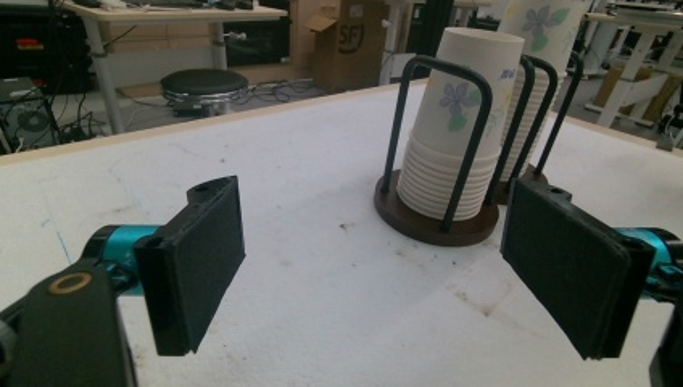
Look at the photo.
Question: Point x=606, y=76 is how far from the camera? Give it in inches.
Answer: 105.8

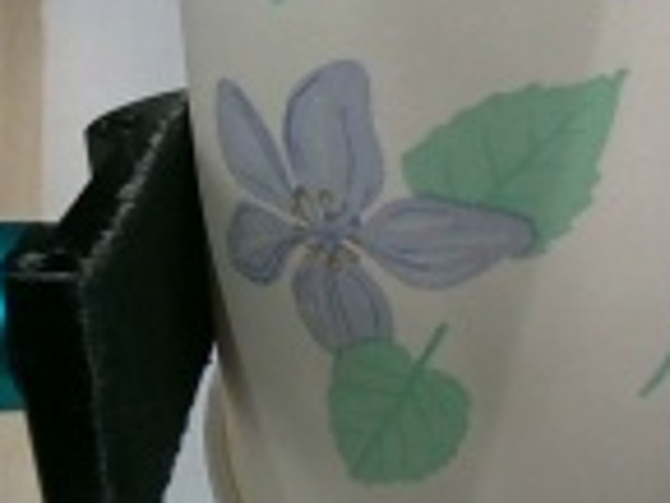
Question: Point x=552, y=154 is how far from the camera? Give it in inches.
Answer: 2.9

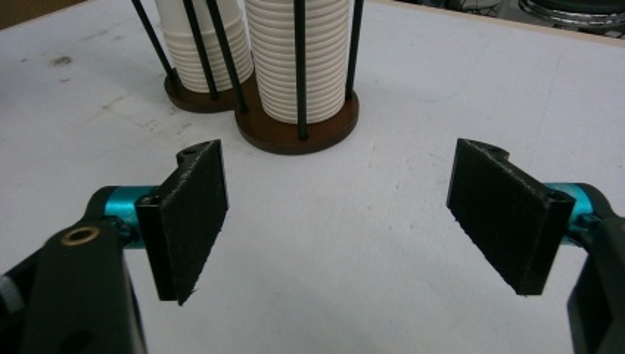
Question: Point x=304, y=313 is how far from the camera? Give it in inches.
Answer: 6.6

